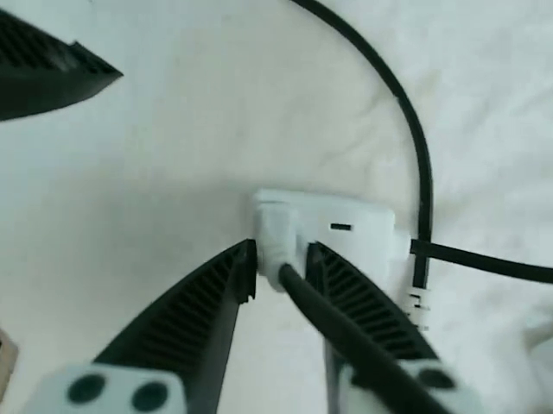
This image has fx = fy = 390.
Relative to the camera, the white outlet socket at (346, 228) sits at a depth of 14.1 centimetres.
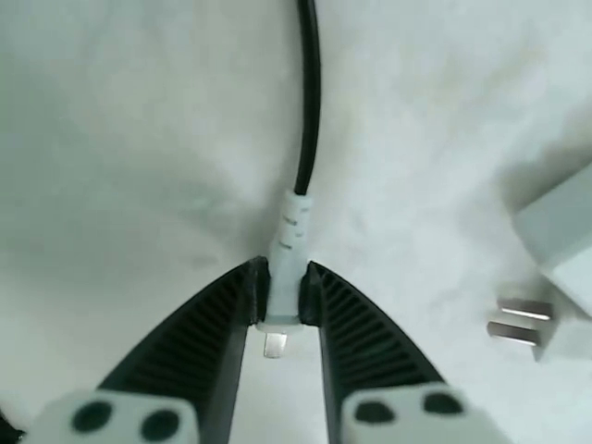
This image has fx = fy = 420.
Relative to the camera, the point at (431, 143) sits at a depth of 9.9 centimetres.
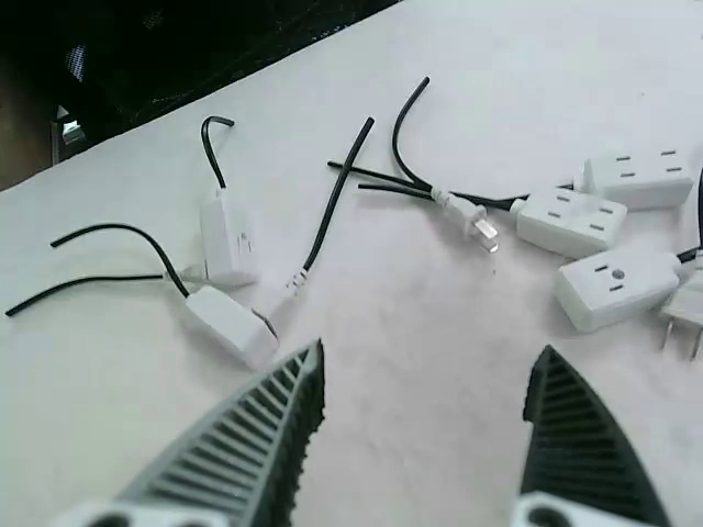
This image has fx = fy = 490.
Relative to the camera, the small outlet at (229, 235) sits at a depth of 28.9 centimetres.
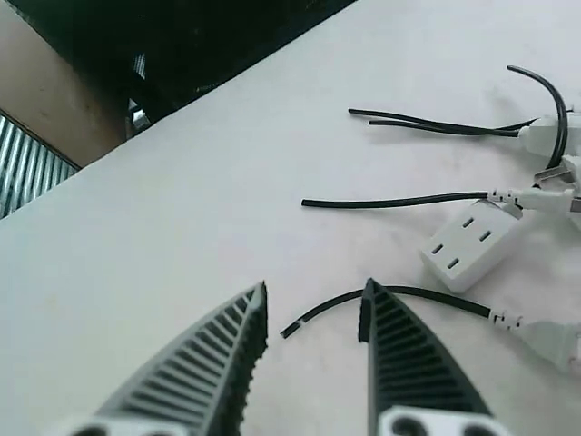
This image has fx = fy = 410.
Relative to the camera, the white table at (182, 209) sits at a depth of 35.7 centimetres.
